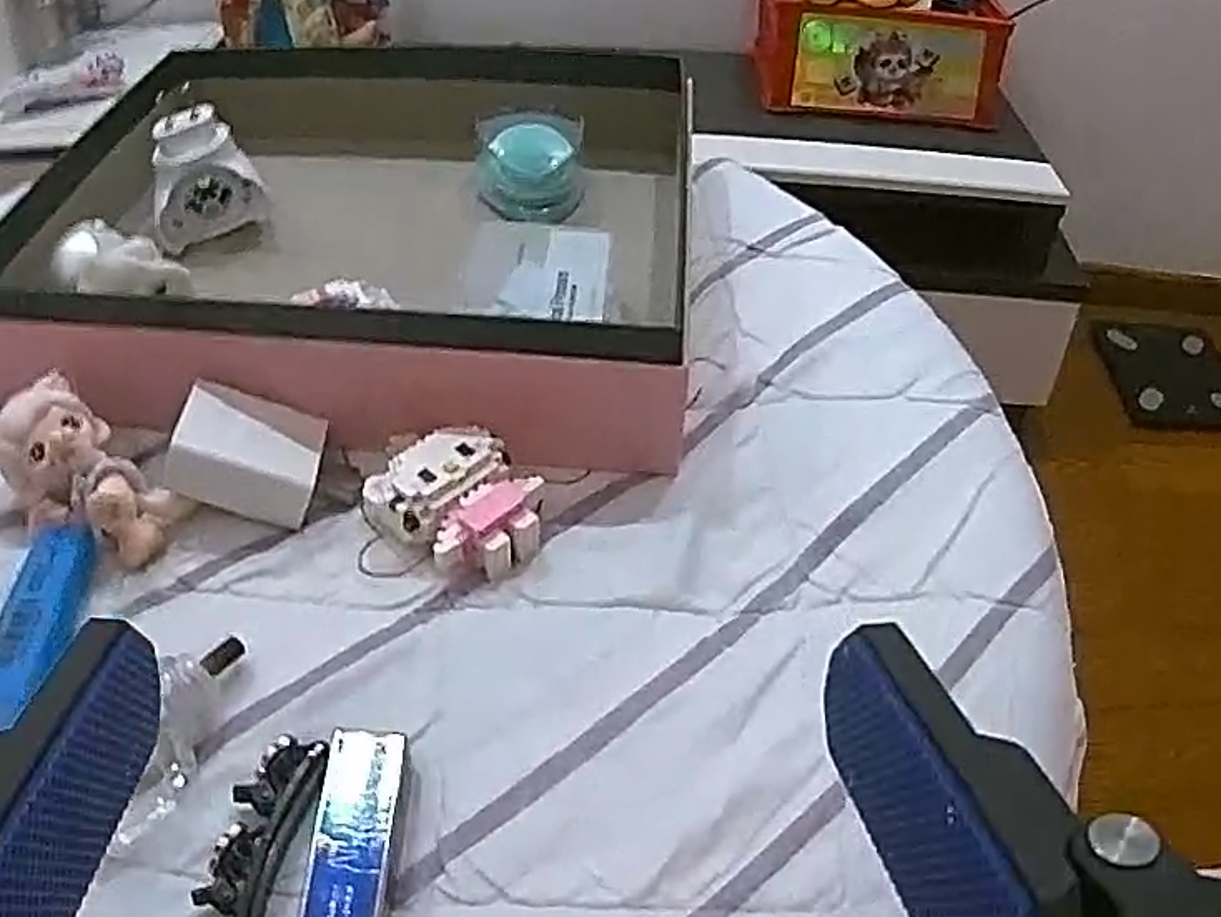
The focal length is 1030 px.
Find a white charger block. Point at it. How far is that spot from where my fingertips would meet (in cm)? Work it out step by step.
Where the fingertips would meet: pixel (493, 653), depth ≈ 12.9 cm
White charger block: pixel (245, 473), depth ≈ 32.4 cm
Forward = object depth - fingertip depth = 32.4 - 12.9 = 19.5 cm
Right of the fingertips ≈ -7.8 cm
Down from the fingertips ≈ -0.3 cm
Distance = sqrt(forward^2 + right^2 + down^2) = sqrt(19.5^2 + (-7.8)^2 + (-0.3)^2) = 21.0 cm
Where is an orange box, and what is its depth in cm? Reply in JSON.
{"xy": [877, 62], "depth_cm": 120.6}
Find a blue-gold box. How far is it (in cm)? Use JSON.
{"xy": [348, 874], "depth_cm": 22.4}
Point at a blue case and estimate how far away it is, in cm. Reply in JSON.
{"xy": [20, 636], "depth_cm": 28.1}
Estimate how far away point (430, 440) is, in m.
0.33
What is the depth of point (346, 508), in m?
0.34
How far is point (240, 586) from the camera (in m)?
0.31
